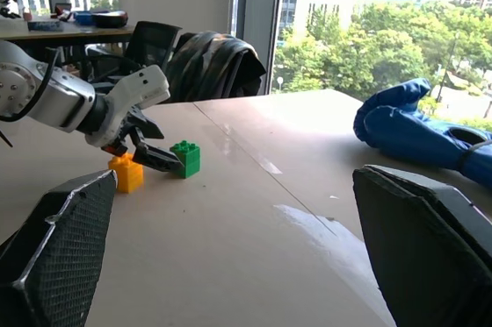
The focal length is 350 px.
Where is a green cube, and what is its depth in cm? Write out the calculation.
Position in the image: (186, 150)
Opposite edges: (182, 141), (192, 174)
Size in the image = √((192 - 182)² + (174 - 141)²) = 34 px
Physical size ≈ 4.7 cm
Distance = focal length × physical size / size in the image = 350 × 4.7 / 34 = 48.4 cm
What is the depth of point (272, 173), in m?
0.491
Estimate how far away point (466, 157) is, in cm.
46.4
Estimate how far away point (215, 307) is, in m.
0.287
